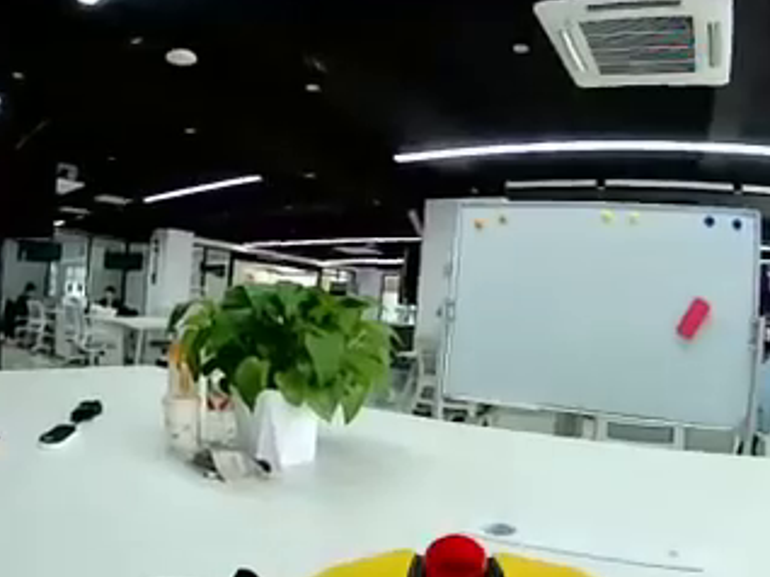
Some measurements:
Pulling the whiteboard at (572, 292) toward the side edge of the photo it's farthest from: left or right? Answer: left
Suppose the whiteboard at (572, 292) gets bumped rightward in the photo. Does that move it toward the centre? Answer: no
